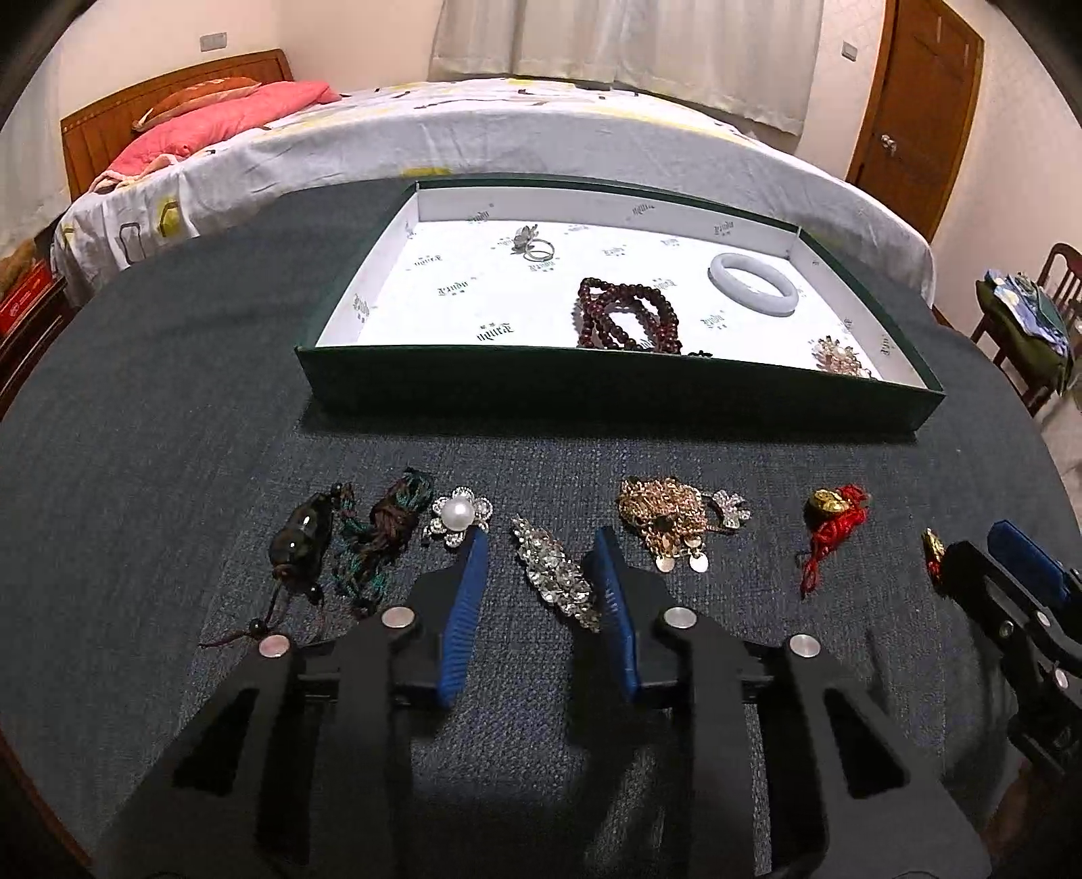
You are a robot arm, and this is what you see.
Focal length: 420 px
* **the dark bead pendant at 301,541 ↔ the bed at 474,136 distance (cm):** 52.9
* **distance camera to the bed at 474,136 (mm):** 432
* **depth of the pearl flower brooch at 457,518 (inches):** 5.1
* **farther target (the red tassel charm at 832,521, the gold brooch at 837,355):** gold brooch
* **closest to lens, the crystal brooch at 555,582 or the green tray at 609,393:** crystal brooch
